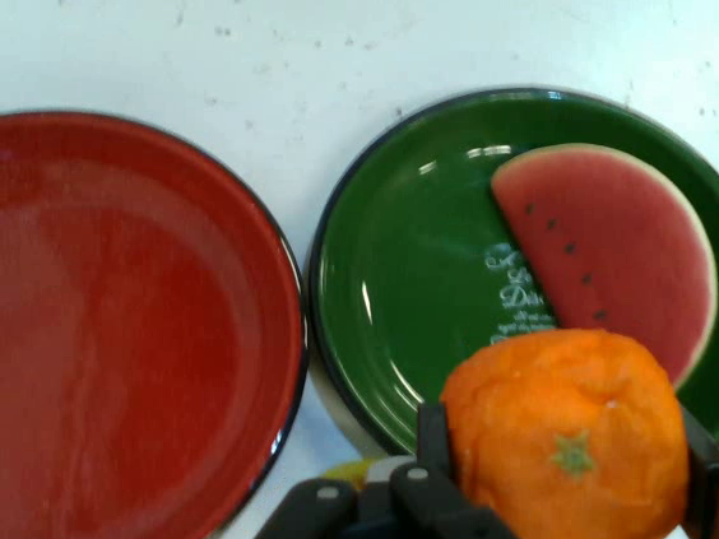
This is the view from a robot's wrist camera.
width of the watermelon slice at column 613, row 241: 7.9 centimeters
the orange at column 565, row 419 distance from lens: 15.5 centimeters
the watermelon slice at column 613, row 241 distance to camera: 37.3 centimeters
